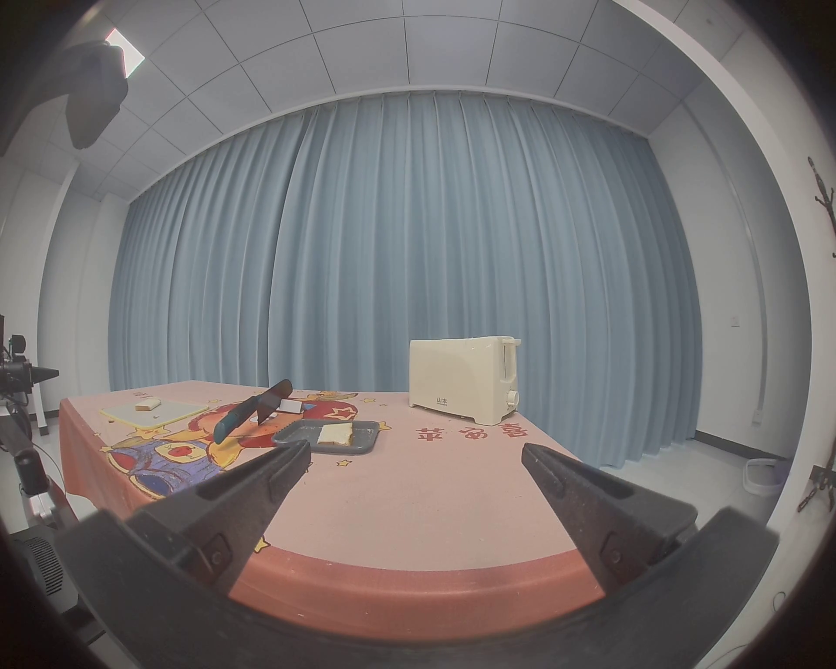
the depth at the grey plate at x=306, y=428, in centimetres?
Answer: 36.9 centimetres.
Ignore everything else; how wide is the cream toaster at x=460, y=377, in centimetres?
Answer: 14.9 centimetres.
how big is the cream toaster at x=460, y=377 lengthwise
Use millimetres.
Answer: 237 millimetres.
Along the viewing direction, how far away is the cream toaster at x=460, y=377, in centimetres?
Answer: 42.6 centimetres.
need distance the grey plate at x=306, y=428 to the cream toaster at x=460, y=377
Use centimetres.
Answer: 30.1 centimetres.
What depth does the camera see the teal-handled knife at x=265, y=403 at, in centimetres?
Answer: 38.4 centimetres.
